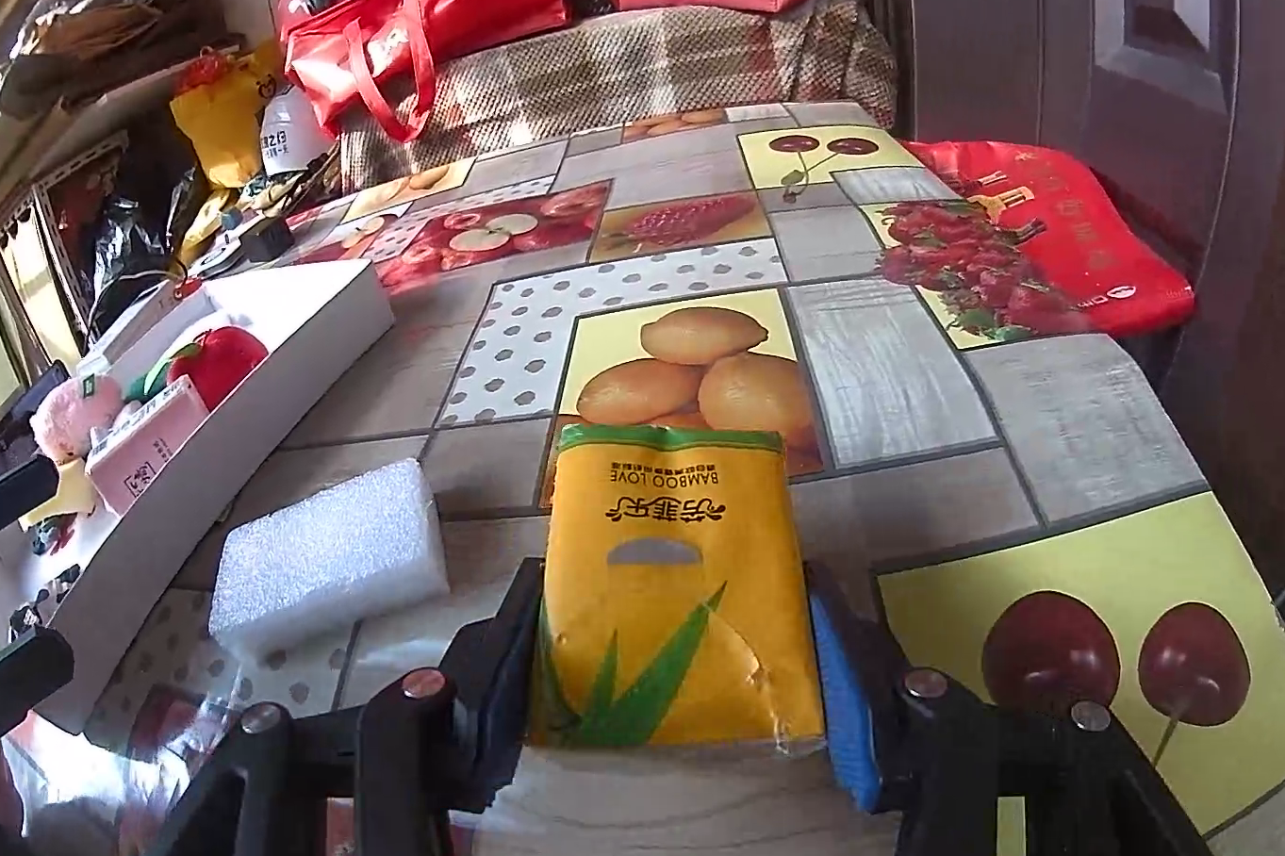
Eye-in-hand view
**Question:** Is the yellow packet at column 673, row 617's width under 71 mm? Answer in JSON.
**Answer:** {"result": true}

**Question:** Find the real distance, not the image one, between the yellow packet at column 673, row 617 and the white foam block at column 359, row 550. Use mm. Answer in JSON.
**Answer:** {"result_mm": 117}

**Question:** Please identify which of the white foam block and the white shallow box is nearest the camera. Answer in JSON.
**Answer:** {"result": "white foam block"}

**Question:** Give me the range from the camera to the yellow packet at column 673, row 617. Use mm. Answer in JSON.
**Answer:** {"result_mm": 97}

